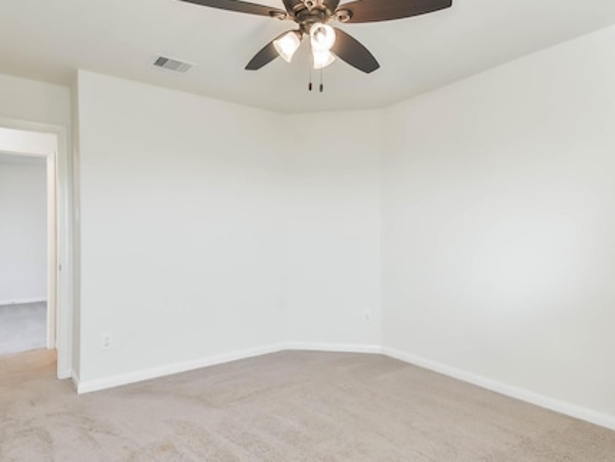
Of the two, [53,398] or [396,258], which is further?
[396,258]

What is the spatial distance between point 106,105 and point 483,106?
2.93 metres

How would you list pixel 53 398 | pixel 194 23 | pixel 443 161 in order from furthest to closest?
pixel 443 161, pixel 53 398, pixel 194 23

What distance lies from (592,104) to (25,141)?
5137 millimetres

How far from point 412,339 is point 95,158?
122 inches

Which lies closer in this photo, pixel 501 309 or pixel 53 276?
pixel 501 309

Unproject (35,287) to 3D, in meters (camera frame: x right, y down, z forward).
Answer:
(-4.79, 1.00, 7.54)

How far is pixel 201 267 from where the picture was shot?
388 centimetres

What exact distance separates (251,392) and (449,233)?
2059 mm

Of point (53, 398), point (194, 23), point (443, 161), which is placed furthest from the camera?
point (443, 161)

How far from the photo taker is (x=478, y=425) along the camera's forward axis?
266 centimetres

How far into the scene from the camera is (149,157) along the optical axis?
3584mm

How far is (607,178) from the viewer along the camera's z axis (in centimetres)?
267

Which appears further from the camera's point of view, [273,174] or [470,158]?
[273,174]

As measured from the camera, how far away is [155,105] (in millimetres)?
3617

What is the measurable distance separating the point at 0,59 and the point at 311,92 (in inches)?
90.4

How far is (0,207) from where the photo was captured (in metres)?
7.21

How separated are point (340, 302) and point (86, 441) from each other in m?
2.52

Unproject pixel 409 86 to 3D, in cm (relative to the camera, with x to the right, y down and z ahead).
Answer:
(85, -120, 364)

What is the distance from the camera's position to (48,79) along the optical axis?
3.44 meters

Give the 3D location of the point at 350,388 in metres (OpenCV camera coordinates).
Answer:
(0.33, 1.21, 3.29)

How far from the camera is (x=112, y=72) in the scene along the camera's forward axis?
10.8 feet

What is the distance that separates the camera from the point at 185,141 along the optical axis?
3.78 metres
